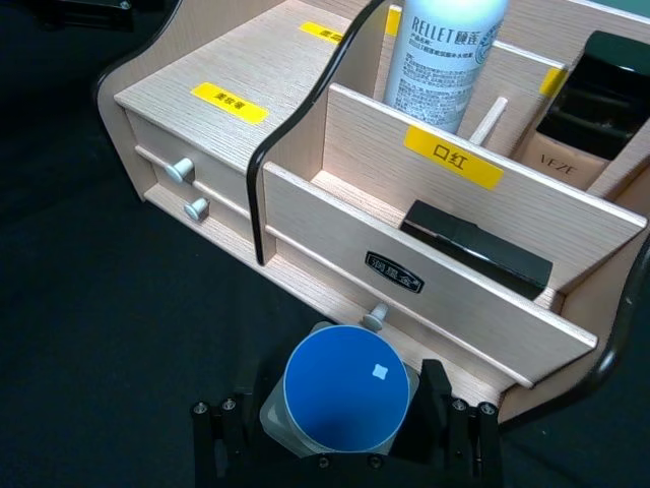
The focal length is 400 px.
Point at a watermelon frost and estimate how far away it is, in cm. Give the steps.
Pixel: (344, 388)
Edges: (282, 389), (409, 389)
Size in pixels = 409 - 282 = 127 px
Real size ≈ 5.3 cm
Depth = focal length * real size / size in pixels = 400 * 5.3 / 127 = 16.7 cm
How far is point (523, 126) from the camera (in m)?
0.224
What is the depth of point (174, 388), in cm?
21.5
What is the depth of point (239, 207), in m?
0.234
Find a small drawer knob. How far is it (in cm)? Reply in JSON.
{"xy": [378, 314], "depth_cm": 22.2}
